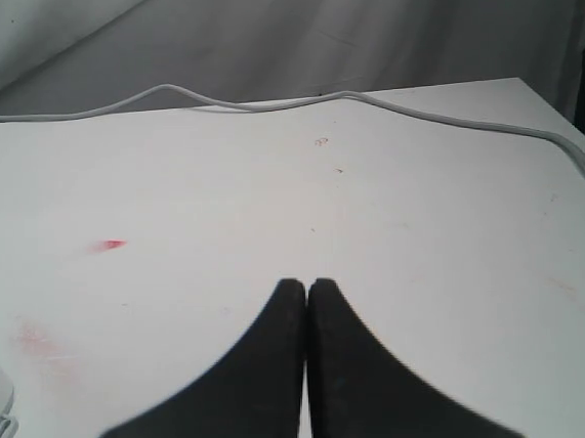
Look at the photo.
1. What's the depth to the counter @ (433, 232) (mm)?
It's about 422 mm away.
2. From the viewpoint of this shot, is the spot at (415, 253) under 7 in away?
no
